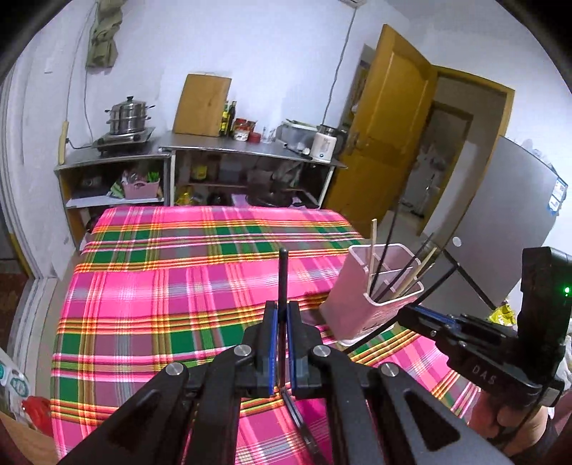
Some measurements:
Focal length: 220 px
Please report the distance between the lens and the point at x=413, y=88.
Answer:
The point at x=413, y=88 sits about 1.20m away.
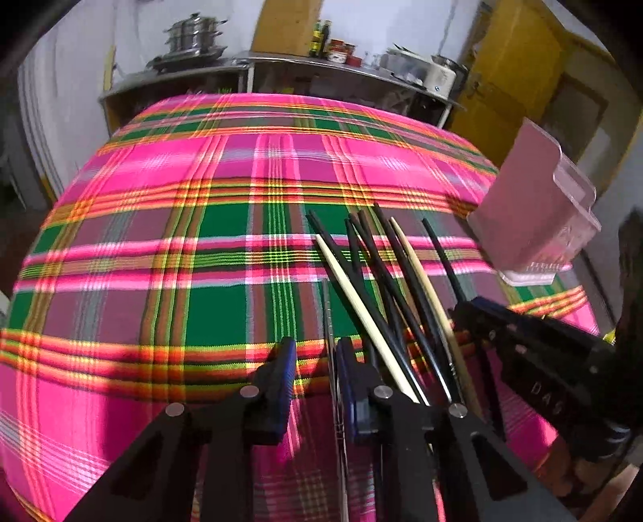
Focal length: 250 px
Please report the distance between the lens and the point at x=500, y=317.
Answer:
The point at x=500, y=317 sits about 0.12m away.
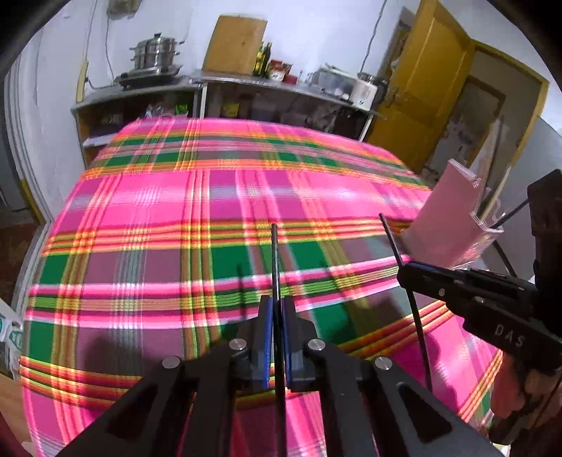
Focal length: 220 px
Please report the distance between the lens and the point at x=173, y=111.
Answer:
The point at x=173, y=111 sits about 0.85m away.
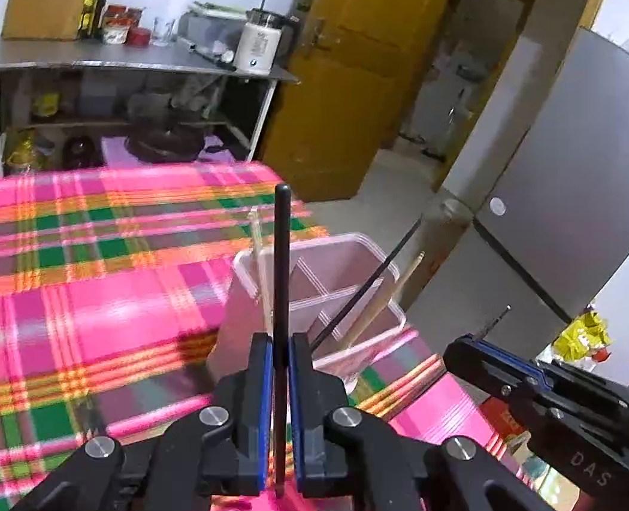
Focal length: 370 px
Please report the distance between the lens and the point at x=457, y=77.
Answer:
The point at x=457, y=77 sits about 3.48m away.
